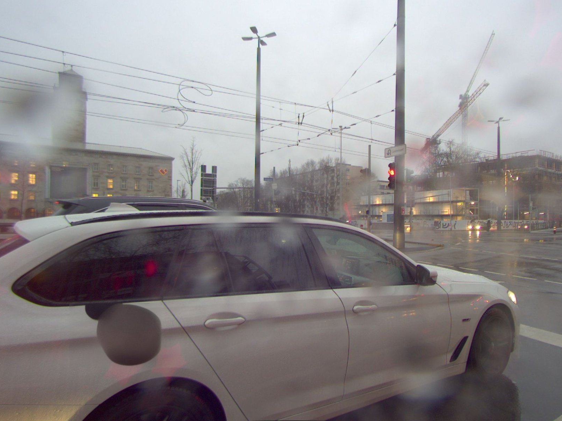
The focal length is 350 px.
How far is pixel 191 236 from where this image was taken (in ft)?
6.87

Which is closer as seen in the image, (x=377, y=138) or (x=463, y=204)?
(x=377, y=138)

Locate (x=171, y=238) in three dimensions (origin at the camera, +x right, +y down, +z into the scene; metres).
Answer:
(-0.65, 0.16, 2.07)

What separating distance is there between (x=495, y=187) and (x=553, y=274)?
1734 inches

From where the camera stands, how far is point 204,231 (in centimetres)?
208

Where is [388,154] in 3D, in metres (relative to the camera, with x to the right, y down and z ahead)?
(4.65, -2.33, 14.80)

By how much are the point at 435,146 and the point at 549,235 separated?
32.4 metres

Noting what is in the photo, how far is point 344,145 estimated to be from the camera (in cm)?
1513

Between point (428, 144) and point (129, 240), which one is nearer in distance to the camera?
point (129, 240)

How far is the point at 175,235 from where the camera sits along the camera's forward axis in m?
2.03

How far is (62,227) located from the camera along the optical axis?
5.81 ft

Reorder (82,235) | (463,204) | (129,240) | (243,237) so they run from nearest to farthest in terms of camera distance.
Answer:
1. (82,235)
2. (129,240)
3. (243,237)
4. (463,204)

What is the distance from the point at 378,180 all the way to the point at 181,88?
14.0 metres

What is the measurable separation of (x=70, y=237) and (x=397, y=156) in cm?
1428

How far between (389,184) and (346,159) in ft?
7.04

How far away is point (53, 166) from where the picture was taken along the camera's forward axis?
47.1m

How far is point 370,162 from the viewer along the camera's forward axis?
15.0 metres

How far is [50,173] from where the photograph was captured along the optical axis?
154 feet

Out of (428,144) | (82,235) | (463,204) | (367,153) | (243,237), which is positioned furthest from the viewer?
(463,204)

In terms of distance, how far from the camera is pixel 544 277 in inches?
310

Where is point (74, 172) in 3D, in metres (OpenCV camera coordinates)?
(-27.99, -4.95, 48.13)

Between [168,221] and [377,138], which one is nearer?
[168,221]

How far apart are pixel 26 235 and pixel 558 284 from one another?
897 centimetres
